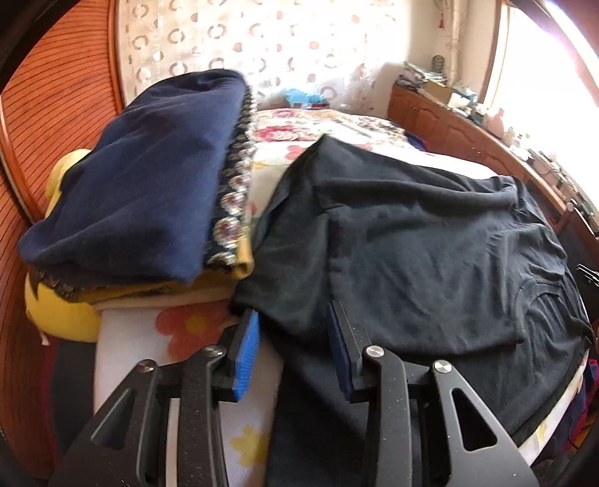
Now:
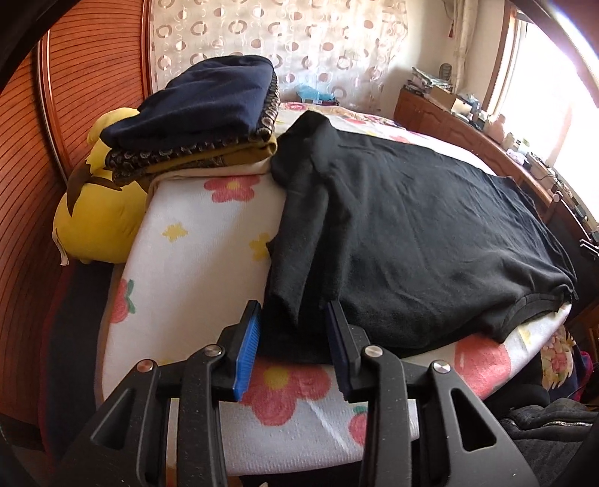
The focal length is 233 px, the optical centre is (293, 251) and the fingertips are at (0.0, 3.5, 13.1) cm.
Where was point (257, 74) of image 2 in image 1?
[211, 111]
